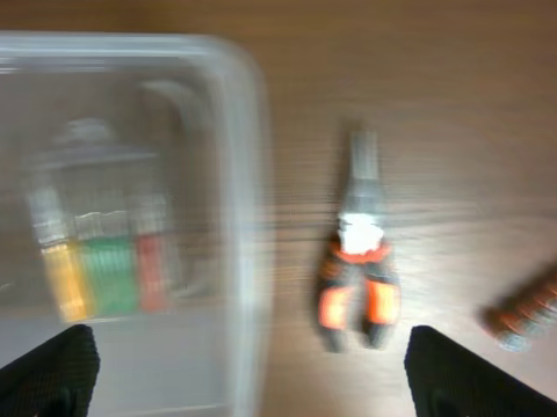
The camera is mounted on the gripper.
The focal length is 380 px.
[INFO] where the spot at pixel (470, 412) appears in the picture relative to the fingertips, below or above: Below
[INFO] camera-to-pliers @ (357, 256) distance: 254 mm
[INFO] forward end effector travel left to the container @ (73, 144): 146 mm
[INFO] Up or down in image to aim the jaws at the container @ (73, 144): Up
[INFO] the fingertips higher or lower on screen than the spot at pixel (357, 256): Lower
